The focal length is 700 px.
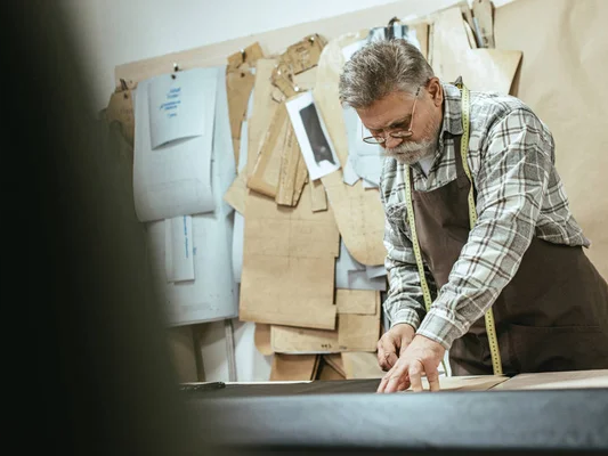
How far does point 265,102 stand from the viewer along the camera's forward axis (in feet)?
8.98

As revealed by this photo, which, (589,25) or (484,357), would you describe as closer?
(484,357)

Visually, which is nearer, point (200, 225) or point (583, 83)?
point (583, 83)

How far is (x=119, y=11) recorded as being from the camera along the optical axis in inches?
124

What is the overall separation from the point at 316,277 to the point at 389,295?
3.41 ft

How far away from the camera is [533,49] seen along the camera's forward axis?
7.41 ft

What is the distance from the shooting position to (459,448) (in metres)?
0.27

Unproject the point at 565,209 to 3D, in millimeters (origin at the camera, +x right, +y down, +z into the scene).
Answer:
(526, -38, 1422)

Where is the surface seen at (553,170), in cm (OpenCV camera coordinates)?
(49, -11, 140)

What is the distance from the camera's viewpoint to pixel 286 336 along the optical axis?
267cm

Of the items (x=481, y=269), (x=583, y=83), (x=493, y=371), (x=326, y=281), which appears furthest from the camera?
(x=326, y=281)

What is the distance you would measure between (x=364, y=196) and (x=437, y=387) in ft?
4.64

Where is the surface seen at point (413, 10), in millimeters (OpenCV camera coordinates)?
(401, -797, 2578)

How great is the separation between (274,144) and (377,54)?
4.21ft

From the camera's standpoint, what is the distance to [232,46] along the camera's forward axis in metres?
2.90

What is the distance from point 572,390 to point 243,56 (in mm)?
2663

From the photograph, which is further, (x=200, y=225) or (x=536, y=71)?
(x=200, y=225)

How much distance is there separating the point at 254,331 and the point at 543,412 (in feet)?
8.30

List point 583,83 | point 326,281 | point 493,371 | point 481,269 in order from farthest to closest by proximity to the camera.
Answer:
point 326,281
point 583,83
point 493,371
point 481,269

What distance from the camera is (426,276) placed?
1.57 metres

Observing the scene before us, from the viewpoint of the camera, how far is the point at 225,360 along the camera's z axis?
114 inches

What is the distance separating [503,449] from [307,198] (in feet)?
7.84

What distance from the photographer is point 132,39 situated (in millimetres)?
3136
